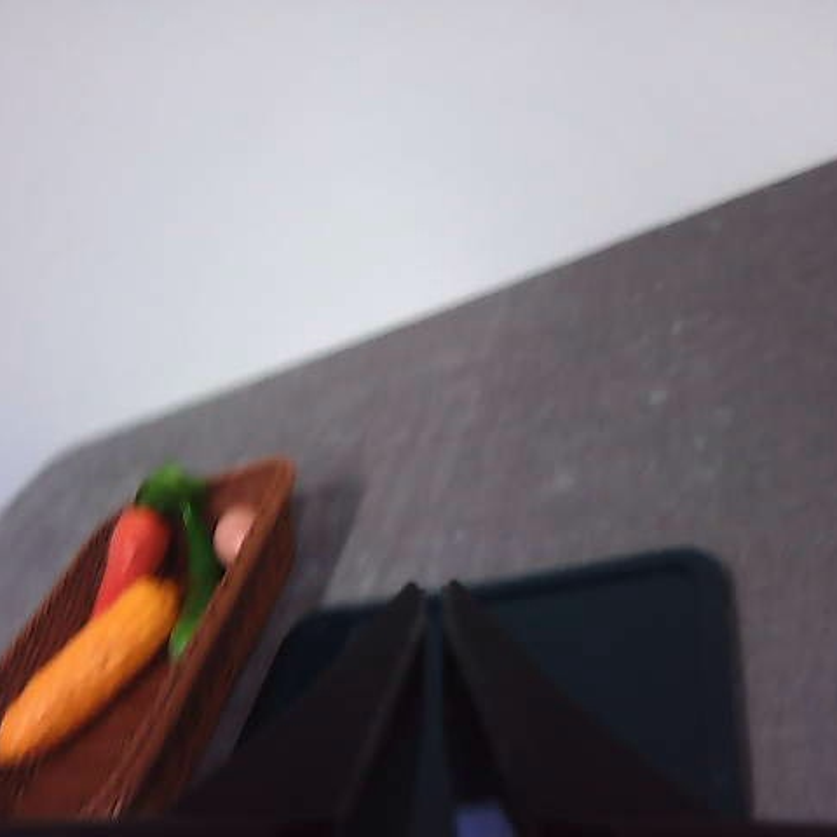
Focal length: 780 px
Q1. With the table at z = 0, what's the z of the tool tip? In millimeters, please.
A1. I'd estimate 218mm.

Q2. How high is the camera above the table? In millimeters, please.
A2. The camera is at 298mm.

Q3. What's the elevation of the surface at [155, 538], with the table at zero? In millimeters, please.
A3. Its height is 64mm.

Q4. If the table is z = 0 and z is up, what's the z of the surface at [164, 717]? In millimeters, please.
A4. Its height is 59mm.

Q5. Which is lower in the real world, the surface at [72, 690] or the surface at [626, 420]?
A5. It's the surface at [626, 420].

